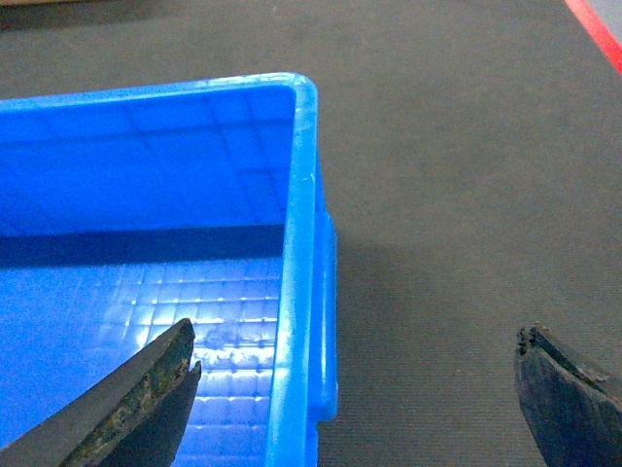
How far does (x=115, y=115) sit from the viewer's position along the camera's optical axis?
292 millimetres

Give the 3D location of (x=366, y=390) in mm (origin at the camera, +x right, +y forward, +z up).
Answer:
(39, 312, -120)

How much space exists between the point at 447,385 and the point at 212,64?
61.0 cm

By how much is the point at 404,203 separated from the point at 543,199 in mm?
146

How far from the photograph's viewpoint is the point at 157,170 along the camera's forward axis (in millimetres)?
340

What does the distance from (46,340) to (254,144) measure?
0.274 m

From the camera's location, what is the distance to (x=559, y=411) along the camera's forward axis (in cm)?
8.5

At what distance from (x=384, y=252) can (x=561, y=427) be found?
308 mm

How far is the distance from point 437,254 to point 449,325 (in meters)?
0.076

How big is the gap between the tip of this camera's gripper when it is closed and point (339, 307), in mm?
258

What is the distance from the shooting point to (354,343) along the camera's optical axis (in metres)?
0.336

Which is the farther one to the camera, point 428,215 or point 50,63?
point 50,63

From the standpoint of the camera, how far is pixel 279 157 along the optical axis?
32.2 centimetres

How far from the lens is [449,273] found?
36.9 cm

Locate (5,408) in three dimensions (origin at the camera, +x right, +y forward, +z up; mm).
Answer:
(-270, 333, -143)

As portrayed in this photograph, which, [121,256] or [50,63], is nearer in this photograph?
[121,256]

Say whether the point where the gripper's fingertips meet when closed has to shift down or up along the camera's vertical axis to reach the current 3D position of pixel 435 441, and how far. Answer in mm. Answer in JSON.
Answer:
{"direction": "down", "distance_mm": 125}

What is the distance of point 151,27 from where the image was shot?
75.6 centimetres

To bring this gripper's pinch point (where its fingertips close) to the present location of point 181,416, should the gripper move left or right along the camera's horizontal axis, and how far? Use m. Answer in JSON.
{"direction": "left", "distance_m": 0.042}

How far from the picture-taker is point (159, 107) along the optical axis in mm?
285

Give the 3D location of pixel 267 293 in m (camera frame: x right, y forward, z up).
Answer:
(-0.047, 0.363, -0.048)

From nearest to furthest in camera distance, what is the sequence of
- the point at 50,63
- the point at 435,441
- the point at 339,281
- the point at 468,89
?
the point at 435,441, the point at 339,281, the point at 468,89, the point at 50,63

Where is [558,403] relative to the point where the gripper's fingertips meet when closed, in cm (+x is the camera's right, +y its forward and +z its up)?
(4.4, -1.6, -1.3)

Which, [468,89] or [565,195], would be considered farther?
[468,89]

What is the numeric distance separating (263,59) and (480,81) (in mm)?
345

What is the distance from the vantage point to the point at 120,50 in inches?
28.21

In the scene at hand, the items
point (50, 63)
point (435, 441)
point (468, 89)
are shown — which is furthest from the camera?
point (50, 63)
